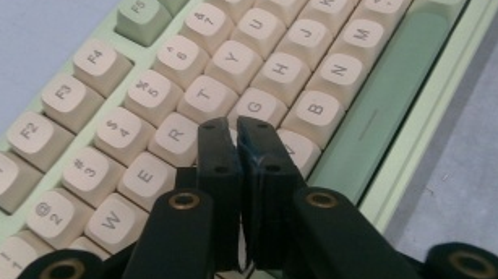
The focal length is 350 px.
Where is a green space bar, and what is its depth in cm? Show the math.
Pixel: (359, 145)
Edges: (373, 71), (416, 95)
Span in pixels = sqrt((416 - 373)^2 + (95 - 71)^2) = 49 px
Real span ≈ 1.7 cm
Depth = focal length * real span / span in pixels = 350 * 1.7 / 49 = 12.1 cm
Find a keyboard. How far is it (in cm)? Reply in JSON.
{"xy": [331, 55], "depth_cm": 13.2}
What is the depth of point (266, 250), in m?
0.087
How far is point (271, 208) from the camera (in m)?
0.083
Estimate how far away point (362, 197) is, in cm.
12.0
